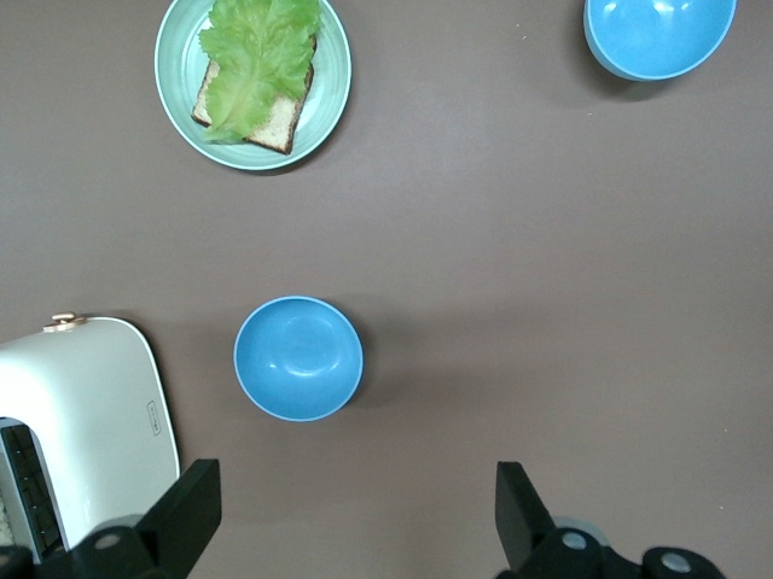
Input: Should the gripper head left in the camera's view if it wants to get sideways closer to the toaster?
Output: Yes.
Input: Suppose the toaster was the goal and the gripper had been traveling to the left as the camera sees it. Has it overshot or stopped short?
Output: Stopped short.
